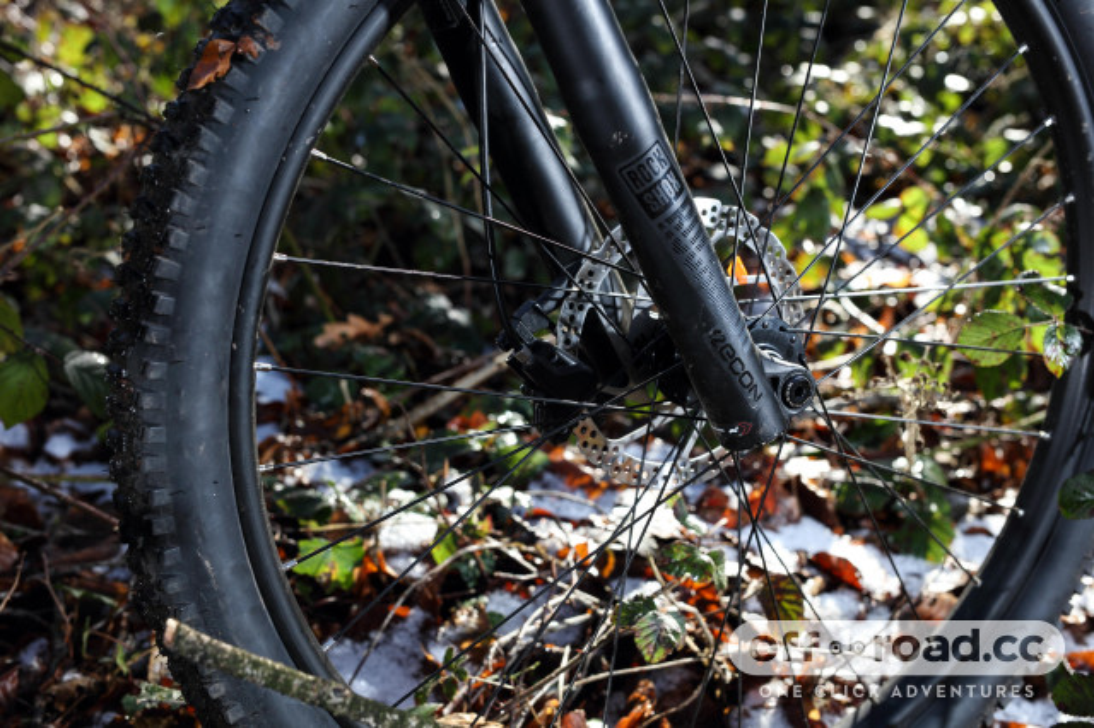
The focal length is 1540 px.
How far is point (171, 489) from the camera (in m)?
0.78
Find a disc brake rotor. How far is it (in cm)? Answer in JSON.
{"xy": [641, 310], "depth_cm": 92.8}
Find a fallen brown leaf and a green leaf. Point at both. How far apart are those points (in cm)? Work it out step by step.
Fallen brown leaf: pixel (351, 330), depth ~ 125.2 cm
Green leaf: pixel (927, 527), depth ~ 105.3 cm
Offset across the image ~ 44.0 cm
Depth offset = 125.2 - 105.3 = 19.9 cm
Total distance = sqrt(offset across the image**2 + depth offset**2) = sqrt(44.0**2 + 19.9**2) = 48.3 cm
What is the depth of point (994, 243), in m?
1.20
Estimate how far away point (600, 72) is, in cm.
81.5
